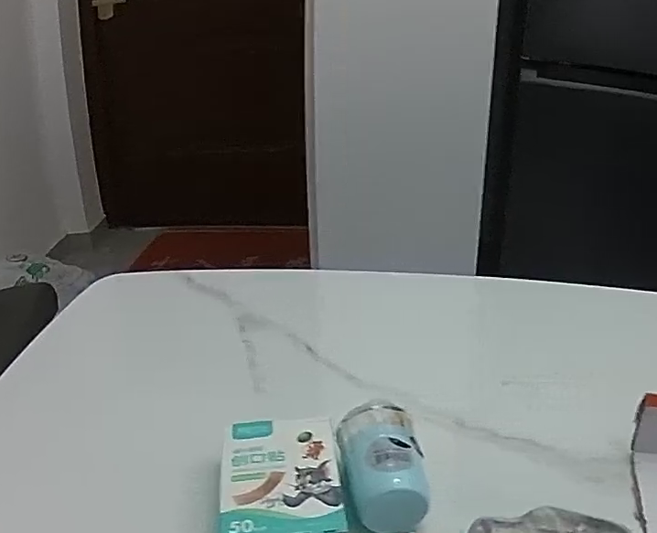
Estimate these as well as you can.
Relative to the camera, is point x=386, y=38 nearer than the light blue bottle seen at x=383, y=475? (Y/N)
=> N
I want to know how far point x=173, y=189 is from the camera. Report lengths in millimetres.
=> 2496 millimetres
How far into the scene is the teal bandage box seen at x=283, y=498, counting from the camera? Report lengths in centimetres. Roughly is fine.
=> 36 centimetres
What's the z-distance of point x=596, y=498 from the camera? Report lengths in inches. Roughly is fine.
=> 15 inches
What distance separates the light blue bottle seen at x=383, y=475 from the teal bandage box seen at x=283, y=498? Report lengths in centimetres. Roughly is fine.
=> 6 centimetres
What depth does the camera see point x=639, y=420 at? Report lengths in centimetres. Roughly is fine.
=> 40 centimetres
